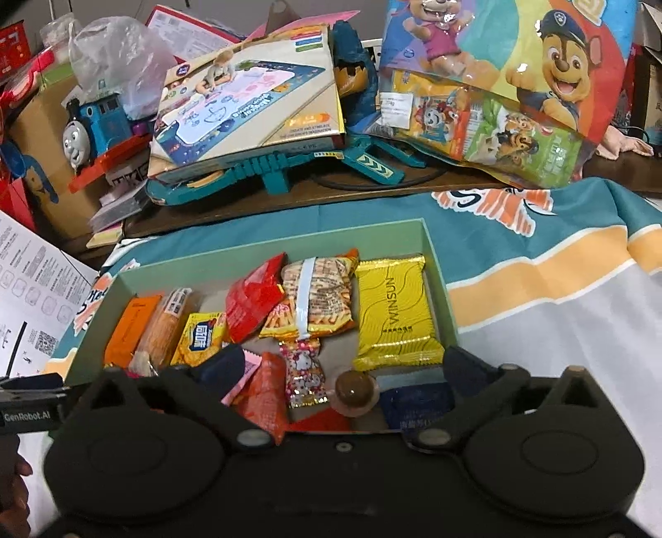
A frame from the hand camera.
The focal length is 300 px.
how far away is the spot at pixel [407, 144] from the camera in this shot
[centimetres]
about 44.6 cm
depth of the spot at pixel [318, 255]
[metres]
about 0.306 m
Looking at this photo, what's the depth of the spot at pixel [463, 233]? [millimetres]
about 329 mm
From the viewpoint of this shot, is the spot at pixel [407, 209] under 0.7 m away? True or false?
true
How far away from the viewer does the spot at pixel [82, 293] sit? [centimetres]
about 51.4 cm
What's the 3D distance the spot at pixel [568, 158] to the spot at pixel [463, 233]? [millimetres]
about 189 mm
